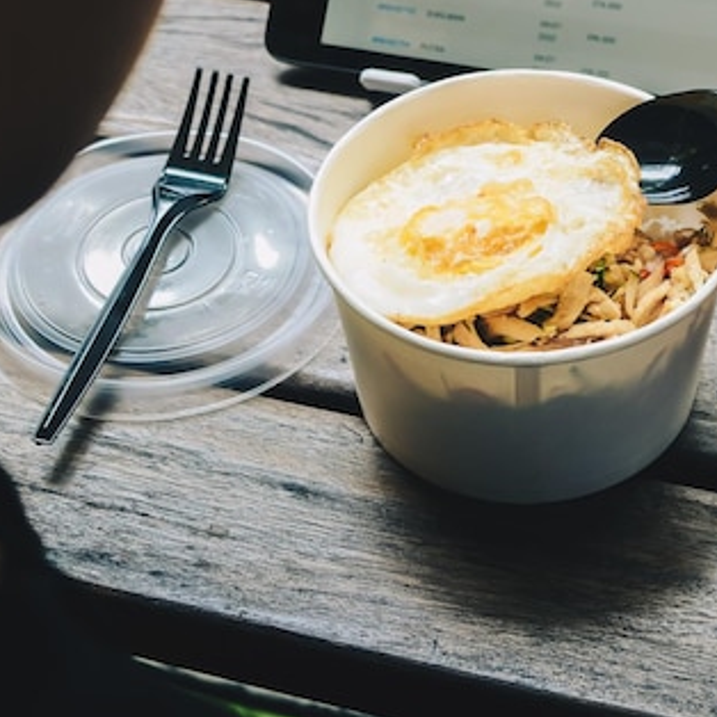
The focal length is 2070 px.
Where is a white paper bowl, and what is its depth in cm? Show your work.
Location: (514, 389)
Edges: (423, 87), (578, 494)
Apparent size = √((578 − 423)² + (494 − 87)²) = 436 px
Physical size ≈ 13.9 cm
Depth = focal length × physical size / apparent size = 2070 × 13.9 / 436 = 66.0 cm
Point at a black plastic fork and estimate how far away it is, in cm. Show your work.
Location: (170, 206)
Edges: (46, 439), (243, 78)
Apparent size = √((243 − 46)² + (439 − 78)²) = 411 px
Physical size ≈ 15.6 cm
Depth = focal length × physical size / apparent size = 2070 × 15.6 / 411 = 78.6 cm
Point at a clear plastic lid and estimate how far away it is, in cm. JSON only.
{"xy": [192, 302], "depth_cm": 75.5}
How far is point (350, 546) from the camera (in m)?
0.68
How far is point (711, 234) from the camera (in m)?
0.70
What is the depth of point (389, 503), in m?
0.69
